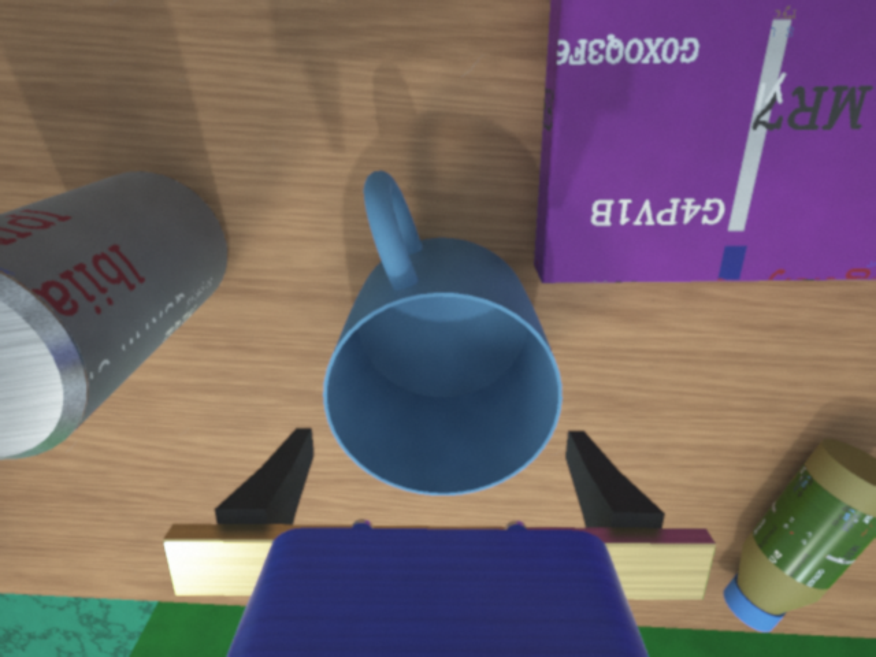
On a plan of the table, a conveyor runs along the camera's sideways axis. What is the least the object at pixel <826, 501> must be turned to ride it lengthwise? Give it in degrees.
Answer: 72 deg
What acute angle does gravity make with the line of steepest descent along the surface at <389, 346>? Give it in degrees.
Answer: 90 deg
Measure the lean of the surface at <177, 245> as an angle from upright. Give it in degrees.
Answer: 0 deg
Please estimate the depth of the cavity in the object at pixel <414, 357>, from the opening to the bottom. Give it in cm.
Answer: 7 centimetres
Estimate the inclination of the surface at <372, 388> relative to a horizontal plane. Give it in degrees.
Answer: 88 deg
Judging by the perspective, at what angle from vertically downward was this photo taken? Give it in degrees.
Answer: 25 deg
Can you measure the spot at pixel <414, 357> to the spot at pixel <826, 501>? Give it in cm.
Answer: 22 centimetres
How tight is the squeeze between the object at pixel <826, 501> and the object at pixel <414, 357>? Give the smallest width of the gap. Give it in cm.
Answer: 16 centimetres
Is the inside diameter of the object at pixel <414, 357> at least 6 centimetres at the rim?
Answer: yes
